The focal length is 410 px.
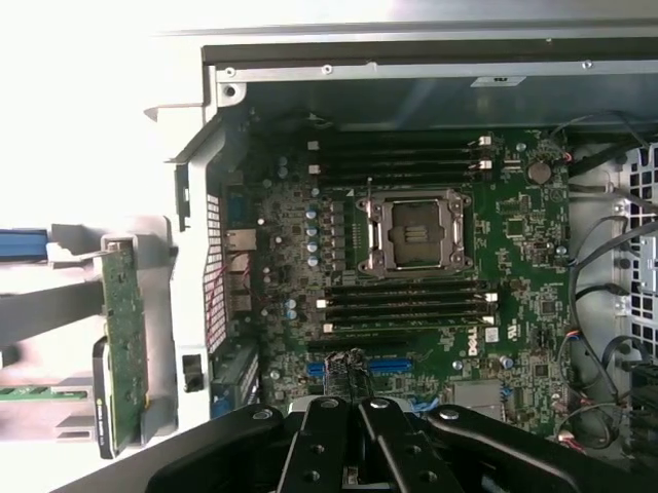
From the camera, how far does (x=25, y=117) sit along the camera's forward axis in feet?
1.201

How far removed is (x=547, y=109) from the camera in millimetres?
308

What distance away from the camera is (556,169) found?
1.193 ft

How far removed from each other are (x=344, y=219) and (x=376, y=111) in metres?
0.098

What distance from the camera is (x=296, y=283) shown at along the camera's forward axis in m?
0.360

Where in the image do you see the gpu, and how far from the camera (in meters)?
(124, 350), 0.314 meters

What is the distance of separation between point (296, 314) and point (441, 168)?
0.595 ft

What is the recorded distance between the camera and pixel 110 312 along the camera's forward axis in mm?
292

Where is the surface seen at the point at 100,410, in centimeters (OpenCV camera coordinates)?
(-16.9, 11.8, 29.7)

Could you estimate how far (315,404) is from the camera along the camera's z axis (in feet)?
0.353

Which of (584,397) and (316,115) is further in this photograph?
(584,397)

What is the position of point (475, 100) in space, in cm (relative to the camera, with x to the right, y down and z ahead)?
(10.4, -10.7, 28.4)

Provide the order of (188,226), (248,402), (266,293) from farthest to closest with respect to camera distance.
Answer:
(266,293), (248,402), (188,226)

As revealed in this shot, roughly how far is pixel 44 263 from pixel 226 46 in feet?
0.850

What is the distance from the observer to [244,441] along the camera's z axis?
0.300ft

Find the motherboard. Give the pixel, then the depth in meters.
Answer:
(513,268), 0.366 meters

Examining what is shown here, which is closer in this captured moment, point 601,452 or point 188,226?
point 188,226

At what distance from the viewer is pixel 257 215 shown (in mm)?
355

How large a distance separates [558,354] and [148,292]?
0.374 metres
